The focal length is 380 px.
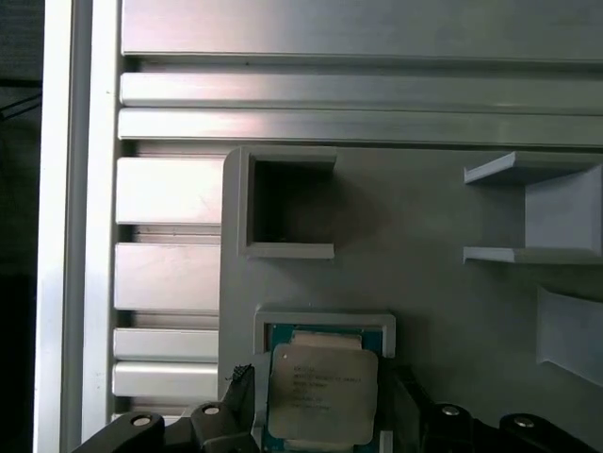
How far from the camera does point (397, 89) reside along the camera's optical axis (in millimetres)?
174

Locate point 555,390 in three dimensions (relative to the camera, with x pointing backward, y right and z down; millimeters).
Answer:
(-164, 113, 71)

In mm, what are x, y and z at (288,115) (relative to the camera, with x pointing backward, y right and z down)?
(-174, -5, -53)

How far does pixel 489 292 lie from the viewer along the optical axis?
0.165 metres

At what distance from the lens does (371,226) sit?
166 mm

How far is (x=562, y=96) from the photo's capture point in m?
0.173

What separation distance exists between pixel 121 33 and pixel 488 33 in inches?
6.82

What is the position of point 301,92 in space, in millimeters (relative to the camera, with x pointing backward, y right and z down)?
(-174, 1, -64)

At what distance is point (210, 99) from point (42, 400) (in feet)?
0.526

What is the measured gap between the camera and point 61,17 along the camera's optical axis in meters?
0.175

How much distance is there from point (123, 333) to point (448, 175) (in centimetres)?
16.6

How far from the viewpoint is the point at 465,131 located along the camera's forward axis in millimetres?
172

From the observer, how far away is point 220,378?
165 mm

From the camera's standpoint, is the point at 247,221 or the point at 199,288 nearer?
the point at 247,221

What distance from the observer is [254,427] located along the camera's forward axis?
0.152 meters

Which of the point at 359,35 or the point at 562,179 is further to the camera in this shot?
the point at 359,35

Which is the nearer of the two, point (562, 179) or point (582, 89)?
point (562, 179)

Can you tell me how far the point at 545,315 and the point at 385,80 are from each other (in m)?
0.127

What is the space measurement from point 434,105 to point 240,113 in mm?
91

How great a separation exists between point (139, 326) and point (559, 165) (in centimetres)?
18.5

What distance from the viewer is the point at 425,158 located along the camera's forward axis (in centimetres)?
16.7
